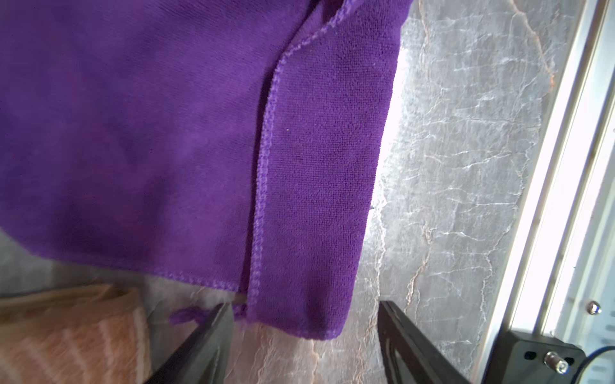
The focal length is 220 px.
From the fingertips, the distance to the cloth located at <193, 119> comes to 10.7 centimetres.
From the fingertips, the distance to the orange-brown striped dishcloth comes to 11.0 centimetres.
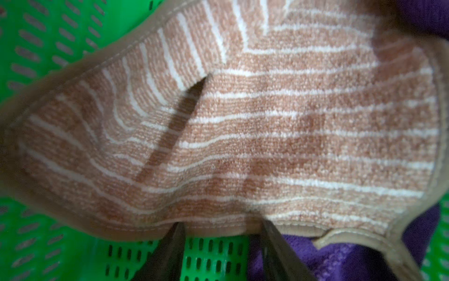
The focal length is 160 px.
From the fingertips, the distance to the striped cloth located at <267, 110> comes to 7.0 centimetres.
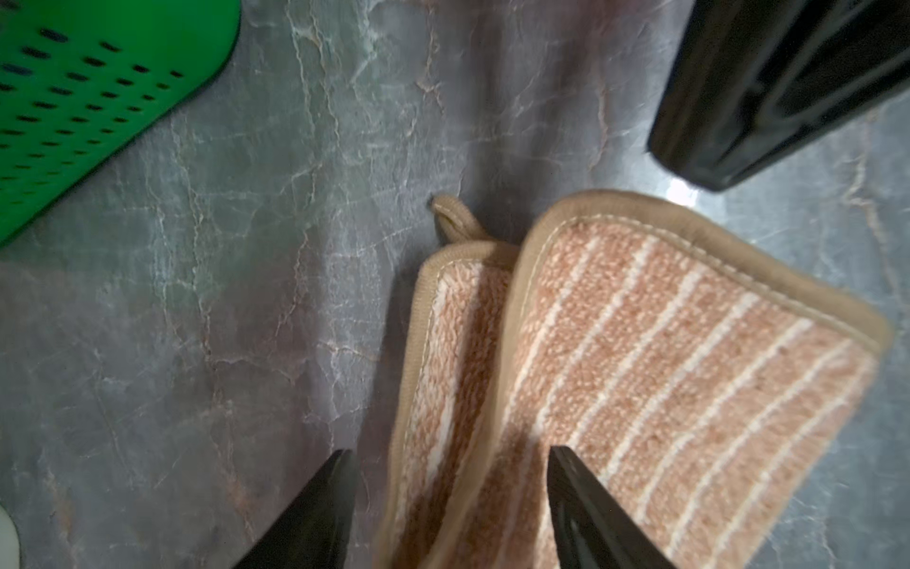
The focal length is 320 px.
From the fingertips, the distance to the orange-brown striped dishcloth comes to 6.6 centimetres.
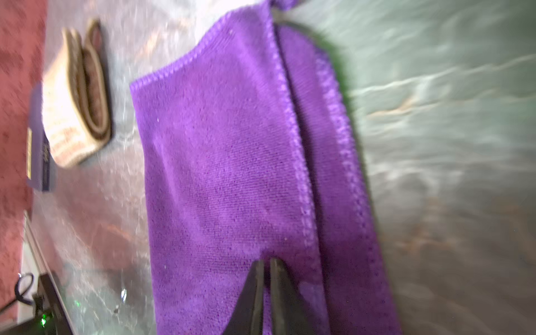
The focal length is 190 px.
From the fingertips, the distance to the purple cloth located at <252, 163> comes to 5.2 centimetres.
